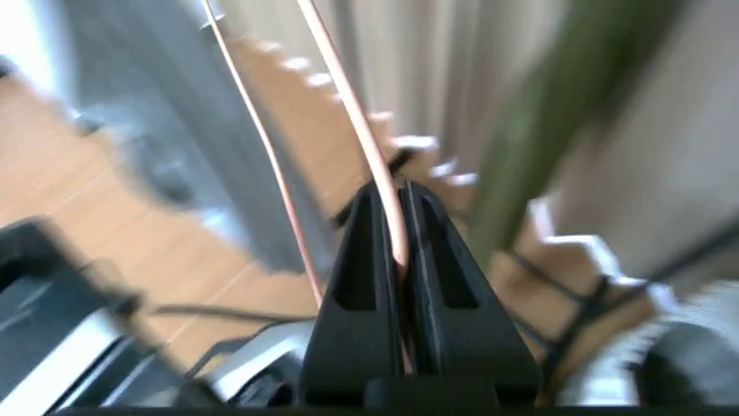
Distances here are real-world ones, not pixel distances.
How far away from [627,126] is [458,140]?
502 mm

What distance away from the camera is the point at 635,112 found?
29.40 inches

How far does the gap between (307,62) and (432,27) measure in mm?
697

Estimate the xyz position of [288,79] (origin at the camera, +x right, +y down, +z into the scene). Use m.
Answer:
(-0.338, -0.553, 1.602)

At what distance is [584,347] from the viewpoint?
97.8 cm

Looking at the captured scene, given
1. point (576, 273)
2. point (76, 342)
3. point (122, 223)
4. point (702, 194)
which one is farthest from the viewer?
point (122, 223)

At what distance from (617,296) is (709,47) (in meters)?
0.690

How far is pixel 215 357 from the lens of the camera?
1.059 m

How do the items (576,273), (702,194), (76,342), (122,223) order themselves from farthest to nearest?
1. (122,223)
2. (576,273)
3. (702,194)
4. (76,342)

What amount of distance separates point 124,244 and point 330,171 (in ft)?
2.850

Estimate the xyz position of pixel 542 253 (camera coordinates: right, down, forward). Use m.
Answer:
(0.522, 0.134, 1.119)

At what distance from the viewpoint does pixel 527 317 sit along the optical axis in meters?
1.042

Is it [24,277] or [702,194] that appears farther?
[702,194]

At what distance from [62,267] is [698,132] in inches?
41.46

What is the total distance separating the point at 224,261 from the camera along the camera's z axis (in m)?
1.346

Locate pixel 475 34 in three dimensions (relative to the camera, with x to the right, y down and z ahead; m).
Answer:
(0.244, -0.395, 0.846)

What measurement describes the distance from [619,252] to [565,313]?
0.231 metres

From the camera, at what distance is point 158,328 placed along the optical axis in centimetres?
127.3

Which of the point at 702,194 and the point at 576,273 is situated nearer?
the point at 702,194

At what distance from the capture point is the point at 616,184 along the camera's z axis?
92.6 centimetres

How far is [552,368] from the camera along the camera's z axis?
38.20 inches

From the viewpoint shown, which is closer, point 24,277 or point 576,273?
point 24,277

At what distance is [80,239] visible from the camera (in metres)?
1.509
